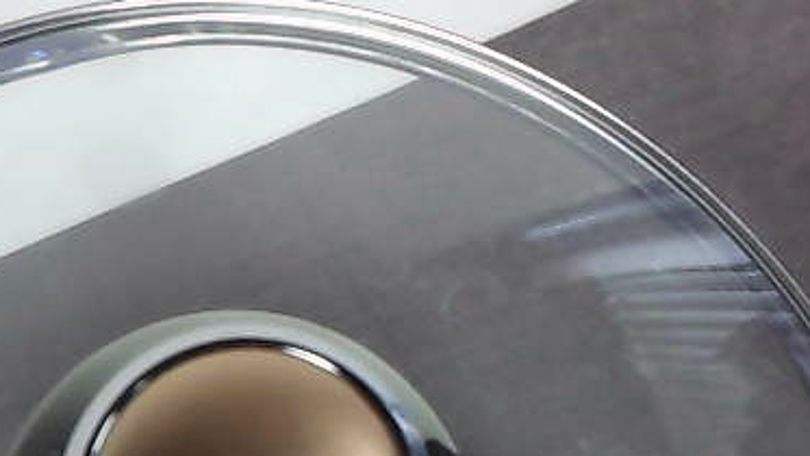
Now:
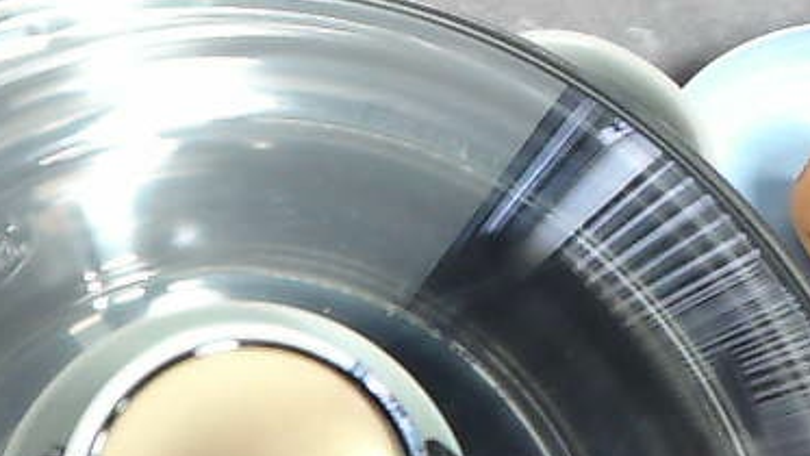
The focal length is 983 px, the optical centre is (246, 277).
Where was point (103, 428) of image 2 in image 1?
moved
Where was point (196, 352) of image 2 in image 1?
moved
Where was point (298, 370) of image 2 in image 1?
moved
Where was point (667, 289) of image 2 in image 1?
out of view
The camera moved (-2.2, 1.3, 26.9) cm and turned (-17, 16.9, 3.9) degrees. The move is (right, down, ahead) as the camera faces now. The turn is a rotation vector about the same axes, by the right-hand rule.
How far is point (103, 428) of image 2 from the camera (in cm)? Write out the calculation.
Match in image 1: it moved, so can't triangulate
Depth by eye ≈ 11.3 cm
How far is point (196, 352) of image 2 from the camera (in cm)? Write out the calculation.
Match in image 1: it moved, so can't triangulate
Depth by eye ≈ 11.4 cm
